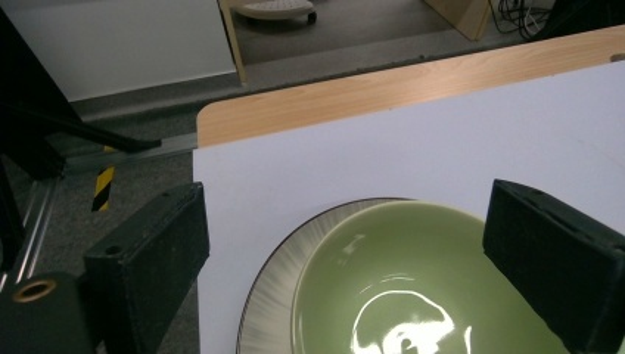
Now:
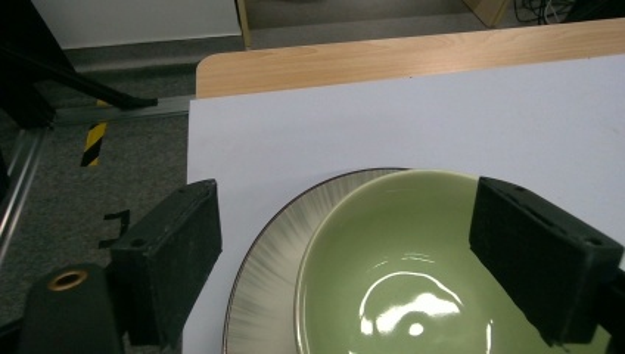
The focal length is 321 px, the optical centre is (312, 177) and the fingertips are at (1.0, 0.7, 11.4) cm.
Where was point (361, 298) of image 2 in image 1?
[355, 318]
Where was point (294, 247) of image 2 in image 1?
[292, 276]
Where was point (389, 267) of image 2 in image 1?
[381, 287]
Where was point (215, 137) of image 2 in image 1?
[218, 182]
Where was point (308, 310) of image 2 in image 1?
[305, 332]
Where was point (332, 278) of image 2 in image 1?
[325, 302]
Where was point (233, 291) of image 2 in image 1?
[242, 322]
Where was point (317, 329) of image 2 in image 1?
[314, 349]
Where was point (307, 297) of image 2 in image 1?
[303, 319]
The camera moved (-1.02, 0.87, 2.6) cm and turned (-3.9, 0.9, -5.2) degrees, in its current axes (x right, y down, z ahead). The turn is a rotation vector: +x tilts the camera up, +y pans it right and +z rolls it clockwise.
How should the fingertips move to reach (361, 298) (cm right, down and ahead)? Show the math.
In image 1: (355, 318)
Lens distortion: small
With the camera's turn undone = (355, 318) rotated by (3.9, -0.9, 5.2) degrees = (337, 295)
Disparity in x = 337 - 361 = -24 px
Pixels from centre = 337 - 312 = 25 px
Depth = (focal length * move right - pixels from centre * move ahead) / disparity = (321 * (-1.02) - 25 * 2.6) / (-24) = (-327.42 - 65) / (-24) = -392.42 / (-24) = 16.4 cm
Right of the camera = (x - centre x) * depth / focal length = (361 - 312) * 16.4 / 321 = 2.5 cm
Down from the camera = (y - centre y) * depth / focal length = (298 - 177) * 16.4 / 321 = 6.2 cm
Offset = (right, down, depth) - fingertips = (2.5, 6.2, 16.4) - (1.0, 0.7, 11.4) = (1.5, 5.5, 5.0) cm
If I closed now, would that point be between the fingertips? no
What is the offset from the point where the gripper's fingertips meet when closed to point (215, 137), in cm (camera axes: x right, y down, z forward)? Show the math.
In image 1: (218, 182)
Lens distortion: small
With the camera's turn undone = (218, 182) rotated by (3.9, -0.9, 5.2) degrees = (213, 151)
Disparity in y = 151 - 137 = 14 px
Pixels from centre = 151 - 177 = -26 px
Depth = (focal length * move down - pixels from centre * move ahead) / disparity = (321 * 0.87 - (-26) * 2.6) / 14 = (279.27 - (-67.6)) / 14 = 346.87 / 14 = 24.8 cm
Right of the camera = (x - centre x) * depth / focal length = (215 - 312) * 24.8 / 321 = -7.5 cm
Down from the camera = (y - centre y) * depth / focal length = (137 - 177) * 24.8 / 321 = -3.1 cm
Offset = (right, down, depth) - fingertips = (-7.5, -3.1, 24.8) - (1.0, 0.7, 11.4) = (-8.5, -3.8, 13.4) cm
If I closed now, would that point be between the fingertips? no
